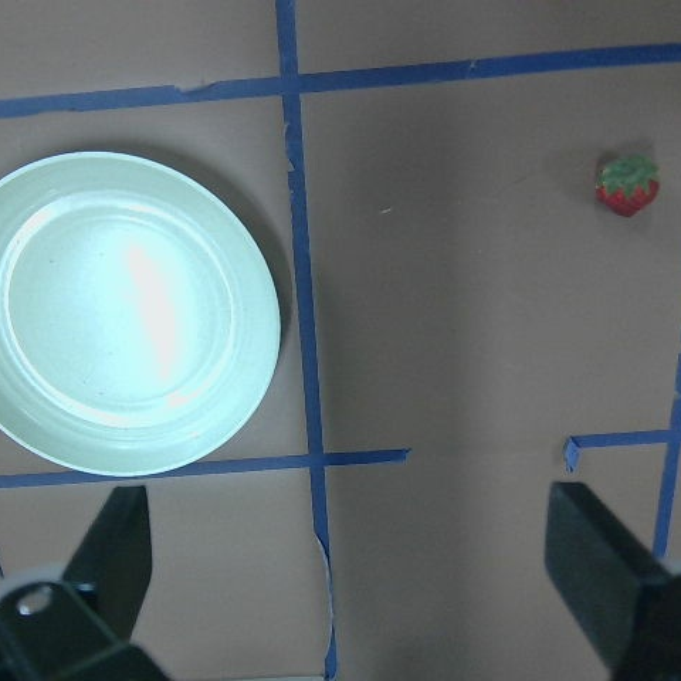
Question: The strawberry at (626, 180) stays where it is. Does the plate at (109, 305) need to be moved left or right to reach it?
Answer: right

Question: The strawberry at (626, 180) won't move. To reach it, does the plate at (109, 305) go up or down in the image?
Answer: up

